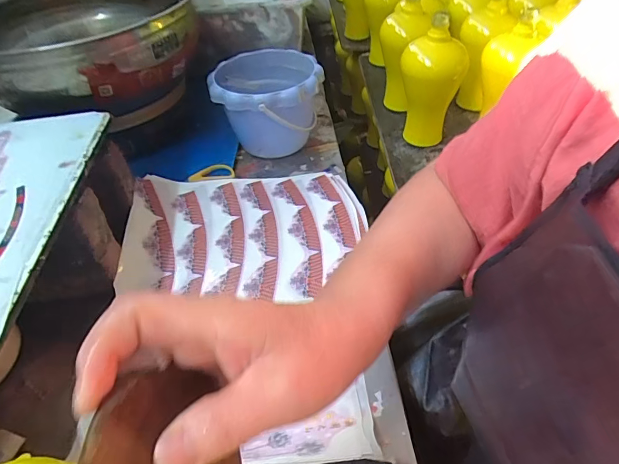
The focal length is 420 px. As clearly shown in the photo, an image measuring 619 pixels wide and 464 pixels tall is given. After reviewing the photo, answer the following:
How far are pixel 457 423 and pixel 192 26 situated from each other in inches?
23.26

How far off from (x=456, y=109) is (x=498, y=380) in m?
0.685

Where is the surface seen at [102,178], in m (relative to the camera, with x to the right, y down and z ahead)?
(-0.220, -0.057, 0.442)

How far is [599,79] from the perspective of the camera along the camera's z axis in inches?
7.85

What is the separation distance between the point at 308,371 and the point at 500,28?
75.9 cm

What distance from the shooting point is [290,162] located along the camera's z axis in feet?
2.063

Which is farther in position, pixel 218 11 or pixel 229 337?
pixel 218 11

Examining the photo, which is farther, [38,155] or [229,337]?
[38,155]

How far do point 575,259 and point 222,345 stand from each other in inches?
6.40

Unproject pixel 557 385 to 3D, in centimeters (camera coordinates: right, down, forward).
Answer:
(11.7, 7.3, 19.7)

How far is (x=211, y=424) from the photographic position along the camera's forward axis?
0.169 metres

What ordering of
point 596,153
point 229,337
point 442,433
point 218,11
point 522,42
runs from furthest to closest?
point 218,11
point 522,42
point 442,433
point 596,153
point 229,337

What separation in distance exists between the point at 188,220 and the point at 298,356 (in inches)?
15.44

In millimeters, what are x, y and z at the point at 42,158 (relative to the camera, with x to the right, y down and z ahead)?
(-267, -74, 416)

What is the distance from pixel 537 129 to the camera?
23.4 centimetres

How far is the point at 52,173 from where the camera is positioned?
399mm

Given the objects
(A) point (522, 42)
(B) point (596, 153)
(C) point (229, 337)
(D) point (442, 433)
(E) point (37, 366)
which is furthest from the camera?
(A) point (522, 42)

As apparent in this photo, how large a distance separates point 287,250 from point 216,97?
0.241 meters

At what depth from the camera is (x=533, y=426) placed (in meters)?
0.211

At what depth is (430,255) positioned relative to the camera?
0.989ft

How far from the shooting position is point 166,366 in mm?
186

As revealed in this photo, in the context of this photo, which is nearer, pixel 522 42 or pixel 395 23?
pixel 522 42

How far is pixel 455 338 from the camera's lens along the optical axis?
413 mm
